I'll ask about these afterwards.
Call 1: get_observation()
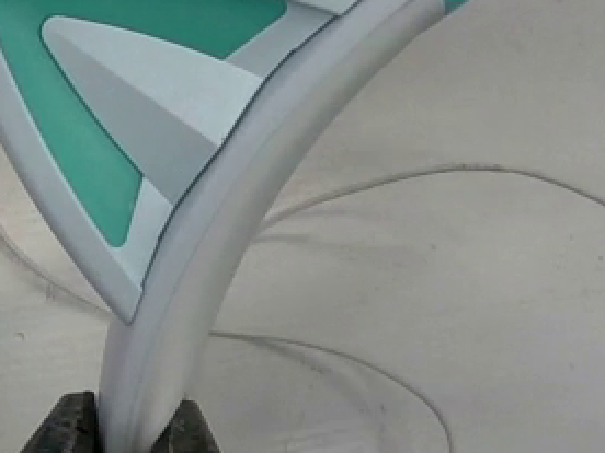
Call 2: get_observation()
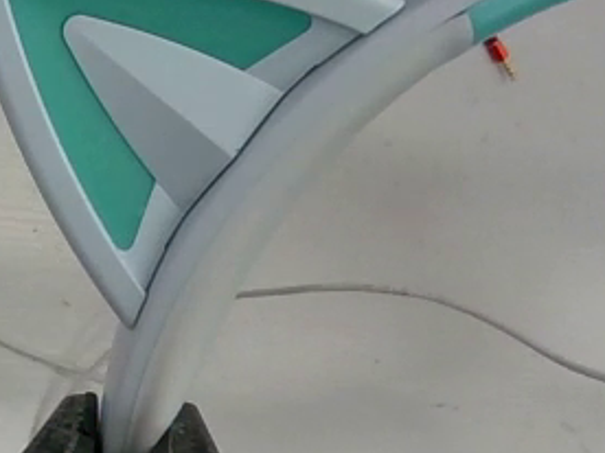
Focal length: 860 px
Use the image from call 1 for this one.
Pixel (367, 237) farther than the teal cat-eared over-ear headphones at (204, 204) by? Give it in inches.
It's 10.1 in deeper.
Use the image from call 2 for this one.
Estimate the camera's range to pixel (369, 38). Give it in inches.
4.3 in, roughly.
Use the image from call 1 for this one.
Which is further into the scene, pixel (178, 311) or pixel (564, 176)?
Pixel (564, 176) is more distant.
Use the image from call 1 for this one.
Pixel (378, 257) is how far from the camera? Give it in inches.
Depth: 14.5 in.
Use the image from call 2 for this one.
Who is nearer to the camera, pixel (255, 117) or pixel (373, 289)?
Pixel (255, 117) is the nearer one.
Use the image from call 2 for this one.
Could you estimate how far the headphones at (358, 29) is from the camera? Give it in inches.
Somewhere near 4.3 in.
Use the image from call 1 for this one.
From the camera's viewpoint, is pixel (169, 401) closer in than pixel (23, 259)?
Yes
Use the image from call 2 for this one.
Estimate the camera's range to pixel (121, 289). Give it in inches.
Close to 4.4 in.
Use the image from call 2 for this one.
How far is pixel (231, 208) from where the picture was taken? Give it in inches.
Around 4.3 in.
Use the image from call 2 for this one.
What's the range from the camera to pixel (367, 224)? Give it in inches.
The depth is 18.7 in.
